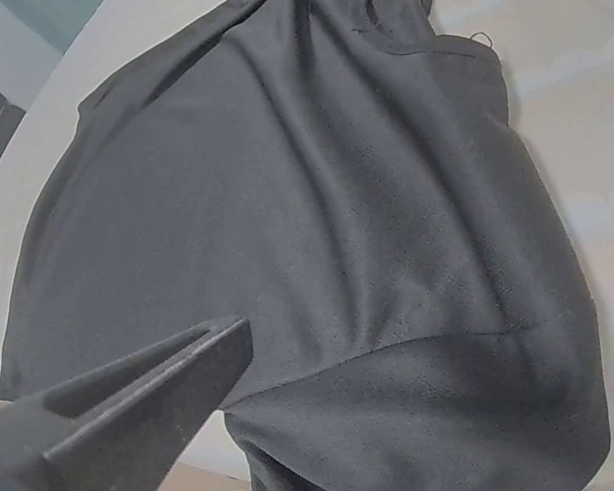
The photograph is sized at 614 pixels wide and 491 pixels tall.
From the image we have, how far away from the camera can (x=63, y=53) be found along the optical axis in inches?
92.74

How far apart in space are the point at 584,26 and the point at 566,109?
55 millimetres

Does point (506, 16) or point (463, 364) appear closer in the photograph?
point (463, 364)

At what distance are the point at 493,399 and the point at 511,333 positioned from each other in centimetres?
2.5

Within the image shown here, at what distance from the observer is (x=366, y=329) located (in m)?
0.18

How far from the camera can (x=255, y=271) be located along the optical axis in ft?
0.76

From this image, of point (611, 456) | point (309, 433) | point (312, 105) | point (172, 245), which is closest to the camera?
point (611, 456)

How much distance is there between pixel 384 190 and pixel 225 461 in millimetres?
176

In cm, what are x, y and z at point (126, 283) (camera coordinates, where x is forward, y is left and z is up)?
(31.8, 13.8, -3.3)

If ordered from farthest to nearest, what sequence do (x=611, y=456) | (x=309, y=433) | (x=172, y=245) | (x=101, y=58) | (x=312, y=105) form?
(x=101, y=58), (x=172, y=245), (x=312, y=105), (x=309, y=433), (x=611, y=456)

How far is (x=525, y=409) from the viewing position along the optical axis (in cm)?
12.7

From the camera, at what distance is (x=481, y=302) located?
0.15 m

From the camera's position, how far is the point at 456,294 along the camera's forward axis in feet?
0.52

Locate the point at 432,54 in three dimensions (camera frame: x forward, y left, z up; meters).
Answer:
(0.175, -0.059, 0.092)

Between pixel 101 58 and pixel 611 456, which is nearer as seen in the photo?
pixel 611 456

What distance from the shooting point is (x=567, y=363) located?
0.397 ft

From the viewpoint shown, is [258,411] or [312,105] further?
[312,105]

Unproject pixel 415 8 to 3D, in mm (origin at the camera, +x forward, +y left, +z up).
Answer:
(213, -63, 145)

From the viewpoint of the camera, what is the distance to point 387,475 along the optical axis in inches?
5.87

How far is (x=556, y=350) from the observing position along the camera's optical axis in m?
0.12

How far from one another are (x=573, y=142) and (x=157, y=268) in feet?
0.89

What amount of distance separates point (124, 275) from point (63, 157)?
0.29 meters

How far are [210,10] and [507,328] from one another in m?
0.49
